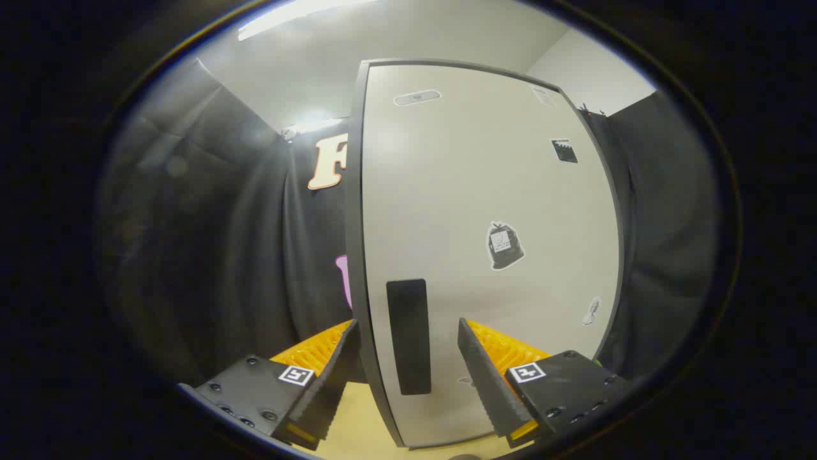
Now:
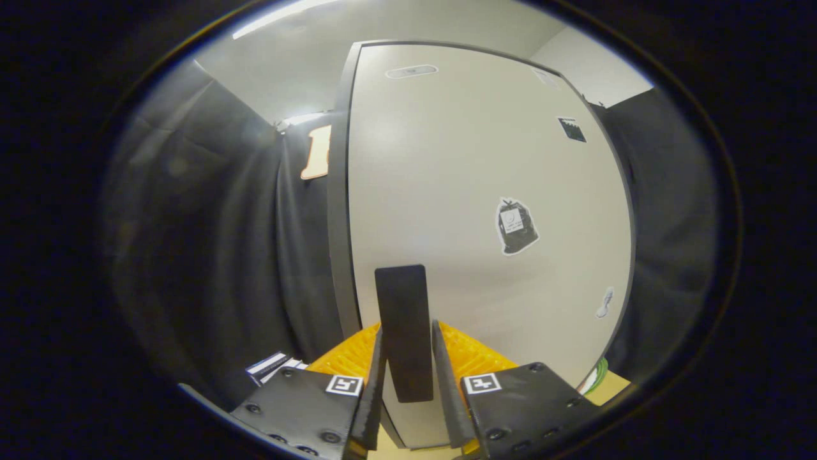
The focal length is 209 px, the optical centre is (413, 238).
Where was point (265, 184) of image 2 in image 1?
[273, 192]
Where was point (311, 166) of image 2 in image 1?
[318, 176]
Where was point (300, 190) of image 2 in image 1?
[307, 199]
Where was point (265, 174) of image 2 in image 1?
[273, 182]
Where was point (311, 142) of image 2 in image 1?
[318, 152]
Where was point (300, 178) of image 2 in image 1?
[308, 188]
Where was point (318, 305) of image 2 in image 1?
[322, 310]
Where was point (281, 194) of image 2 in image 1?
[288, 202]
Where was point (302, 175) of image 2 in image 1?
[310, 185]
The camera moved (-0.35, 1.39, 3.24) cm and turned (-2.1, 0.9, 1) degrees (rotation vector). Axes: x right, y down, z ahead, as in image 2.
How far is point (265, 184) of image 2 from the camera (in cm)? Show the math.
Match in image 1: (273, 192)
Lens distortion: too large to triangulate
Depth by eye ≈ 69.3 cm
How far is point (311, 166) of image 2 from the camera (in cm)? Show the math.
Match in image 1: (318, 176)
Lens distortion: too large to triangulate
Depth by eye ≈ 77.2 cm
